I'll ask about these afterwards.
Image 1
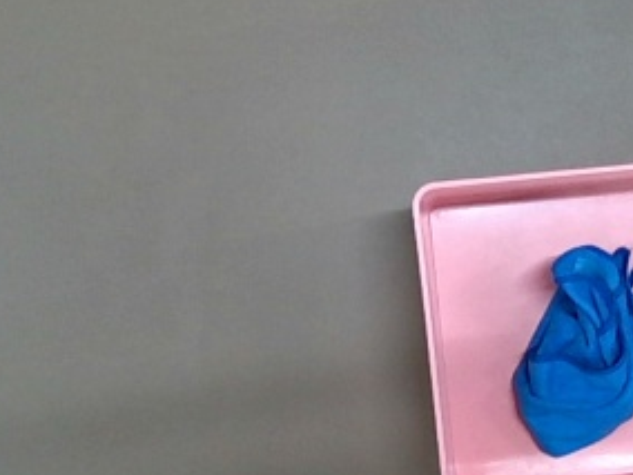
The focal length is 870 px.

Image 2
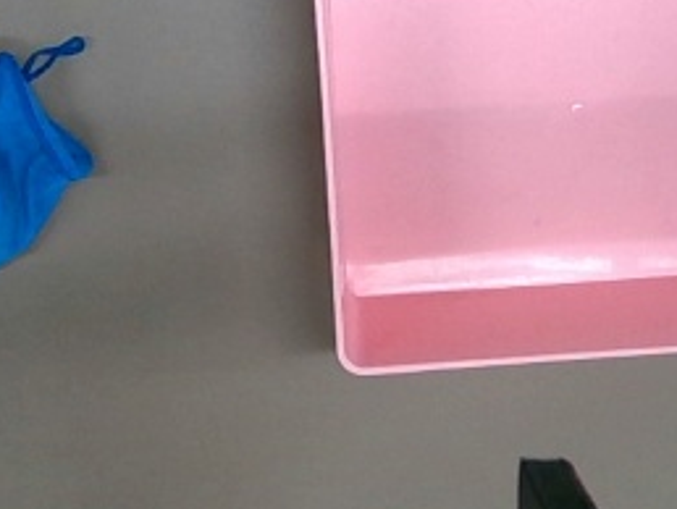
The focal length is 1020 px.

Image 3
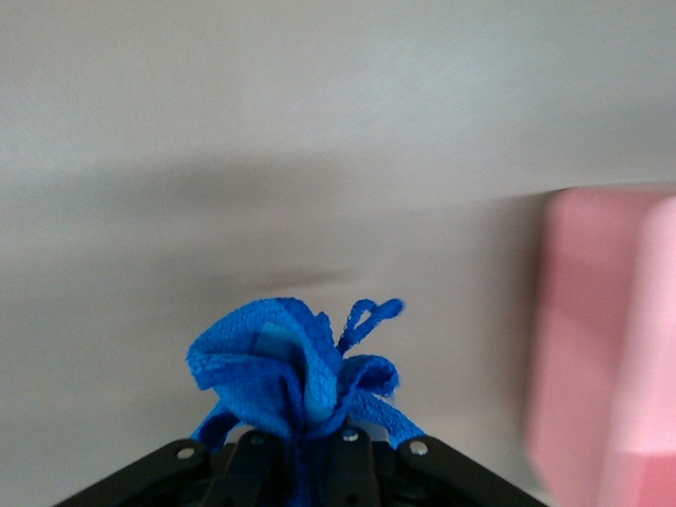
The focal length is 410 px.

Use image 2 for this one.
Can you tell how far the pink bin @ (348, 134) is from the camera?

Estimated at 24.3 inches.

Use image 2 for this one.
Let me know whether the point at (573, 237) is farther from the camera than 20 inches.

yes

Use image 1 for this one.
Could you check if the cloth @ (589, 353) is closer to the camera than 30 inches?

yes

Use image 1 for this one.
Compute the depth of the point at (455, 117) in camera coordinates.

24.6 inches from the camera.

